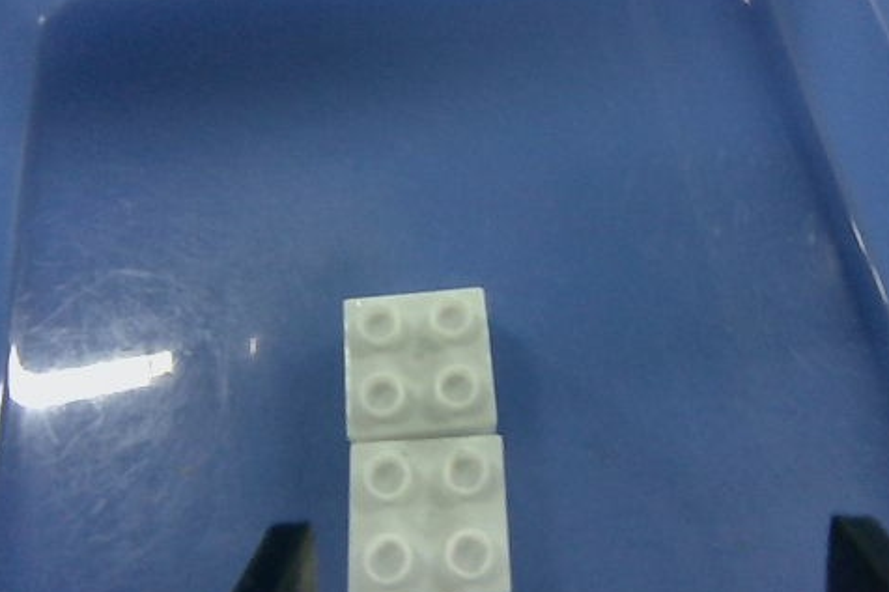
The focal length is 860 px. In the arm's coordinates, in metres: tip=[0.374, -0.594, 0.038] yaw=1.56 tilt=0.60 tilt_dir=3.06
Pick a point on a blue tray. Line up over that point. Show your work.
Blue tray: at (617, 75)
Where the gripper would land: (551, 573)
Error right in the picture ≈ 0.024 m
Error up in the picture ≈ 0.135 m
Picture right, in the arm's axes = (cos(yaw), sin(yaw)) = (cos(1.56), sin(1.56)) = (0.011, 1.000)
Picture up, in the arm's axes = (-sin(yaw), cos(yaw)) = (-1.000, 0.011)
Move = error right · picture right + error up · picture up = 0.024 · (0.011, 1.000) + 0.135 · (-1.000, 0.011) = (-0.135, 0.025) m
Goal = tip + move = (0.374, -0.594) + (-0.135, 0.025) = (0.239, -0.569) m
Length of the move = √((-0.135)² + 0.025²) = 0.137 m
Lined up before the move (within 0.02 m)? 0.137 ≥ 0.02, so no
